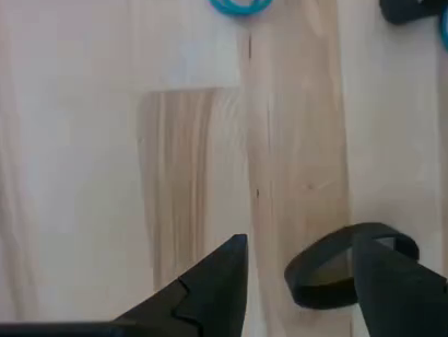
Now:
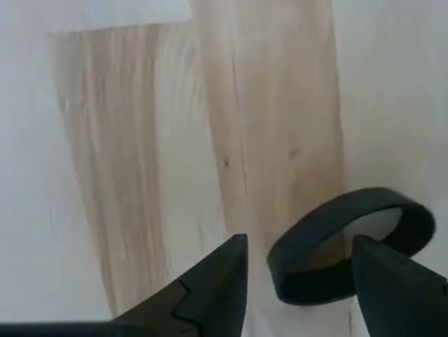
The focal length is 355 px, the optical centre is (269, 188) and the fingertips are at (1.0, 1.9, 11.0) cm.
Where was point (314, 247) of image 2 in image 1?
[323, 263]
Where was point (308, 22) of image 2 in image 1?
[325, 92]
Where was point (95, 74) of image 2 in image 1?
[166, 123]
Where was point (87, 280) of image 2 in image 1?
[142, 284]
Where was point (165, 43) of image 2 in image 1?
[219, 102]
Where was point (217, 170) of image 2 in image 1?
[251, 198]
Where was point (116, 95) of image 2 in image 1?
[179, 139]
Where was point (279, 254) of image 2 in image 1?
[295, 268]
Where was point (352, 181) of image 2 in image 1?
[355, 216]
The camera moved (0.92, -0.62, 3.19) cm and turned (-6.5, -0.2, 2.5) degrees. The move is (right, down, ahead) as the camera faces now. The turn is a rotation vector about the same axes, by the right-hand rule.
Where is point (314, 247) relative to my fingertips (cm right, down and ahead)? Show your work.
In image 1: (323, 263)
Lens distortion: small
Corrected for the turn = (323, 263) rotated by (6.5, 0.2, -2.5) degrees = (326, 219)
Parallax in y = 219 - 247 = -28 px
Pixels from centre = 219 - 188 = 31 px
Depth = (focal length · move down - pixels from centre · move ahead) / parallax = (355 · (-0.62) - 31 · 3.19) / (-28) = (-220.1 - 98.89) / (-28) = -318.99 / (-28) = 11.4 cm
Right of the camera = (x - centre x) · depth / focal length = (314 - 269) · 11.4 / 355 = 1.4 cm
Down from the camera = (y - centre y) · depth / focal length = (247 - 188) · 11.4 / 355 = 1.9 cm
Offset = (right, down, depth) - fingertips = (1.4, 1.9, 11.4) - (1.0, 1.9, 11.0) = (0.4, 0.0, 0.4) cm
Between the fingers? yes
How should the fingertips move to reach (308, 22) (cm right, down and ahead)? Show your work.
In image 1: (325, 92)
Lens distortion: small
Corrected for the turn = (325, 92) rotated by (6.5, 0.2, -2.5) degrees = (323, 45)
Parallax in y = 45 - 22 = 23 px
Pixels from centre = 45 - 188 = -143 px
Depth = (focal length · move down - pixels from centre · move ahead) / parallax = (355 · (-0.62) - (-143) · 3.19) / 23 = (-220.1 - (-456.17)) / 23 = 236.07 / 23 = 10.3 cm
Right of the camera = (x - centre x) · depth / focal length = (308 - 269) · 10.3 / 355 = 1.1 cm
Down from the camera = (y - centre y) · depth / focal length = (22 - 188) · 10.3 / 355 = -4.8 cm
Offset = (right, down, depth) - fingertips = (1.1, -4.8, 10.3) - (1.0, 1.9, 11.0) = (0.1, -6.7, -0.7) cm
Between the fingers? no
